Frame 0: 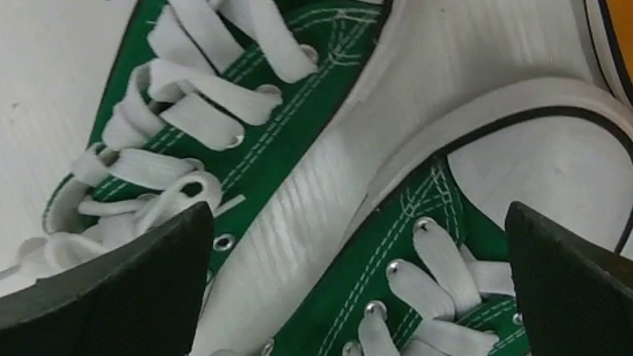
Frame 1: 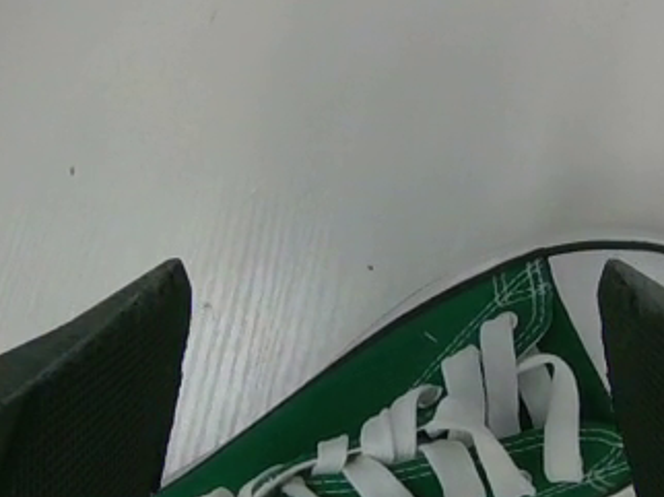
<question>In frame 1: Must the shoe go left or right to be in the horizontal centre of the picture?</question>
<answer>left</answer>
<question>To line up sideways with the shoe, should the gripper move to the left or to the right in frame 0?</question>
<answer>right</answer>
